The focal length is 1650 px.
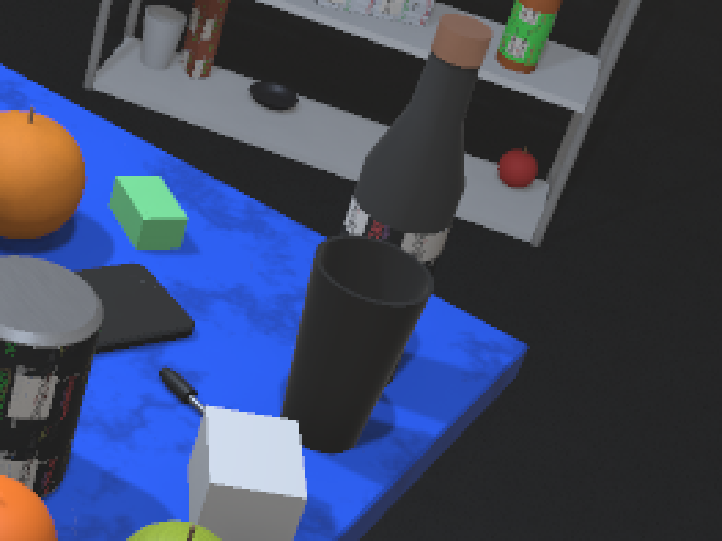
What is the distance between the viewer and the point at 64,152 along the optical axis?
1016mm

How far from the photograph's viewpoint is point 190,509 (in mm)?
871

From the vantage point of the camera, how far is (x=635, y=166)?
289.0cm

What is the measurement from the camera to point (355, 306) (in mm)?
888

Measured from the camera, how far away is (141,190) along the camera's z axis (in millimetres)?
1092
